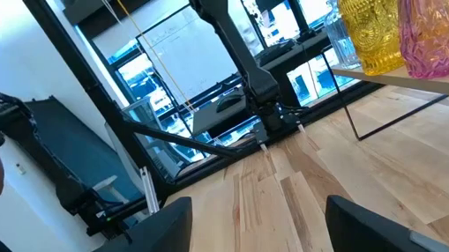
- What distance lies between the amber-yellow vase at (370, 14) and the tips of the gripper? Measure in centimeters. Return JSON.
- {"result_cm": 30.1}
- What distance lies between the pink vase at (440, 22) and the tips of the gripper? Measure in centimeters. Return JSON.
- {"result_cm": 22.7}
